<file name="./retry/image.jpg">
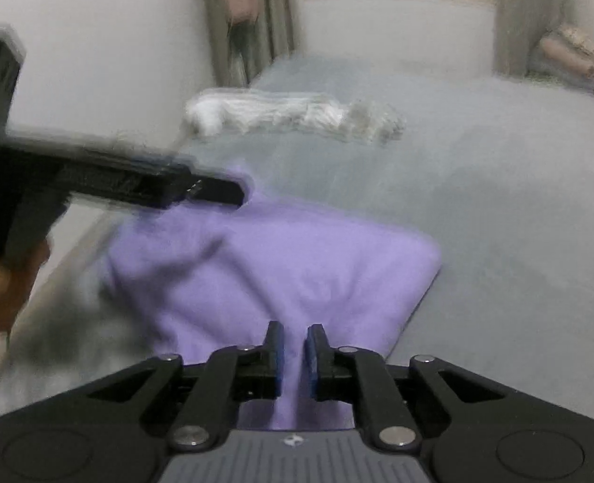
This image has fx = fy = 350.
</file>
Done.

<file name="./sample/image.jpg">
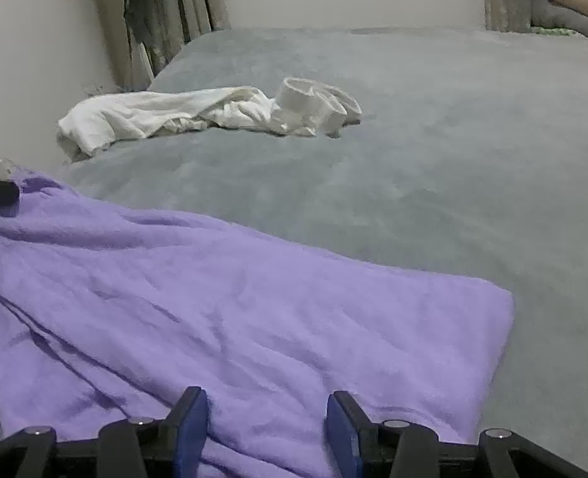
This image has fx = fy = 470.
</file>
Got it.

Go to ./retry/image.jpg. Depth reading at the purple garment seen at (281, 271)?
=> 193mm, roughly.
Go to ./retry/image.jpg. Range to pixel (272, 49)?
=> The depth is 2149mm.
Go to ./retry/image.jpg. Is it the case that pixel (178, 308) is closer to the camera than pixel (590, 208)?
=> yes
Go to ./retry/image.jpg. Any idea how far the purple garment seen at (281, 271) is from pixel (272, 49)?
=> Roughly 2371mm in a straight line.
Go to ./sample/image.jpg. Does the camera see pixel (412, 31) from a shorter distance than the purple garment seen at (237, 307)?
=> no
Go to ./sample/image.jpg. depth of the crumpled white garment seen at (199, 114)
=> Roughly 524mm.
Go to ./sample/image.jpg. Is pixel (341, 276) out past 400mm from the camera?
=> no
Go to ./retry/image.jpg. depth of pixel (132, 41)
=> The depth is 1269mm.
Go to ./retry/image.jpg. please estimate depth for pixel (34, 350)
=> Maybe 167mm.
